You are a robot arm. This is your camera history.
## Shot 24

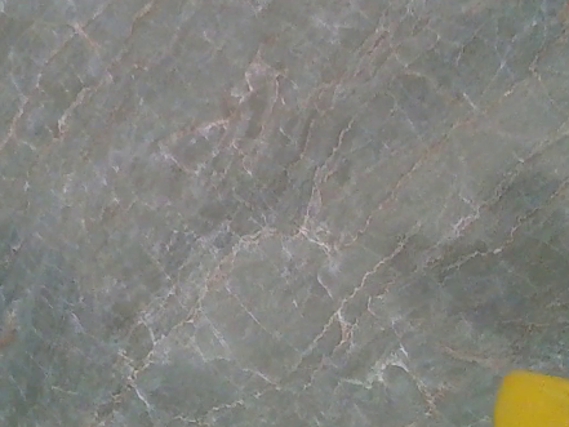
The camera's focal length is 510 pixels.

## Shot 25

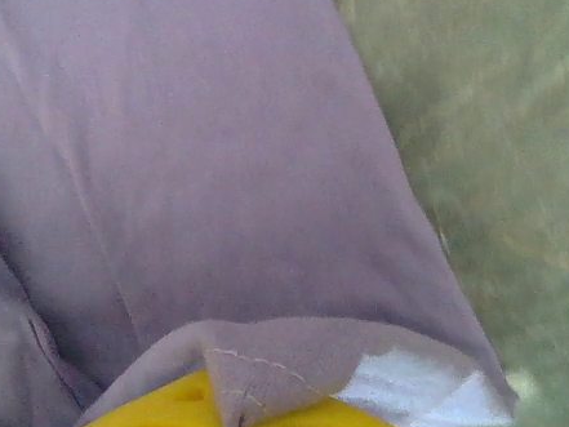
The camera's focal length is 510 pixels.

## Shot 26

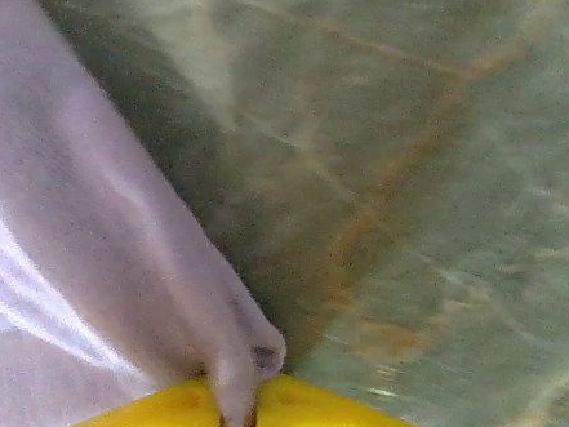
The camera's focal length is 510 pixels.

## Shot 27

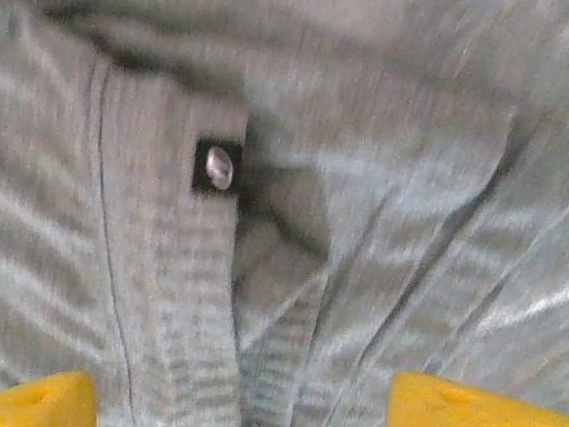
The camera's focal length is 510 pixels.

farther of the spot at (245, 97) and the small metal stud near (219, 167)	spot at (245, 97)
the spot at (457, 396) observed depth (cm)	8
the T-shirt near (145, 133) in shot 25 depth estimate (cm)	18
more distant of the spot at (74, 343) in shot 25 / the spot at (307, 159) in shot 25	spot at (74, 343) in shot 25
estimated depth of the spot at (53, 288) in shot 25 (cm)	20
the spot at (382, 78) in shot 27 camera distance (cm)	17
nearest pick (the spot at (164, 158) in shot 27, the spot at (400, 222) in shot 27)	spot at (164, 158) in shot 27
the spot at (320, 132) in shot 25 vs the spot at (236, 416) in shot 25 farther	spot at (320, 132) in shot 25
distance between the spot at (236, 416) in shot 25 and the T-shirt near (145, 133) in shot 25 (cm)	13
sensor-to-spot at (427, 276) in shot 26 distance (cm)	8
